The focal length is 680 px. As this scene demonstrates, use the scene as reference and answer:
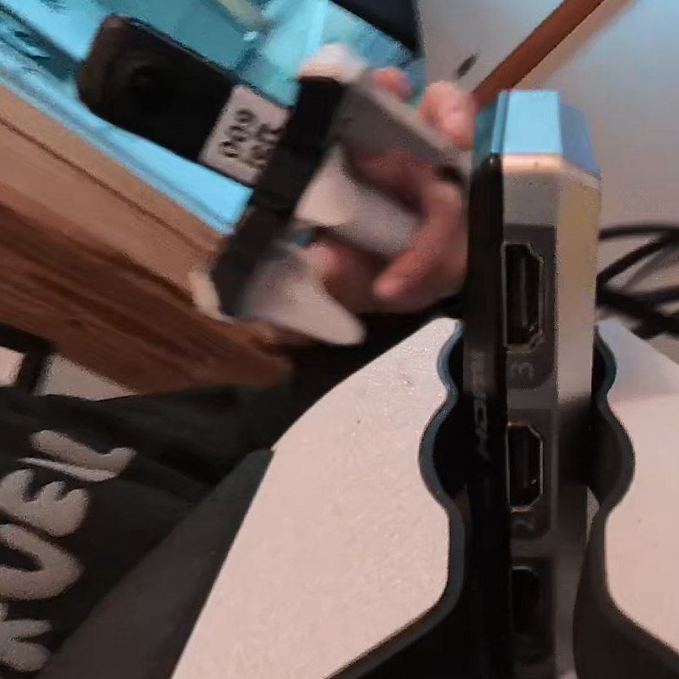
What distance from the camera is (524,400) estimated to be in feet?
0.317

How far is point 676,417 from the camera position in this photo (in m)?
0.090

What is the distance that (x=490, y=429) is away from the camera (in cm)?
10.3

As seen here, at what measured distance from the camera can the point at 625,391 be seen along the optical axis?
97 mm

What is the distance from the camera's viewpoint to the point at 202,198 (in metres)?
4.061

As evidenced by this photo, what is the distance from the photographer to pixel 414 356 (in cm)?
11.6

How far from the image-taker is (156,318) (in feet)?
2.866

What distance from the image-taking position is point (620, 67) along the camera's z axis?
21.64 inches
